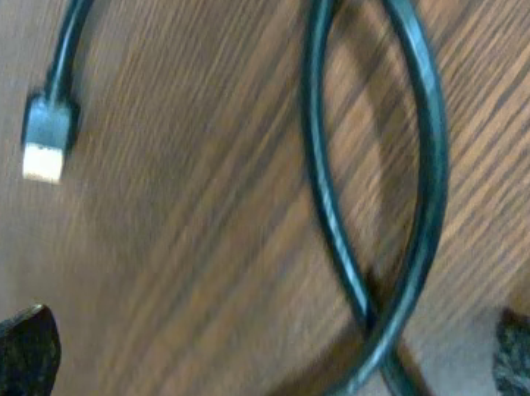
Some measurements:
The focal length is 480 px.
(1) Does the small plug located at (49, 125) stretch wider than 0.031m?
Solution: no
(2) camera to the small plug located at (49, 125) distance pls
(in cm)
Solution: about 15.4cm
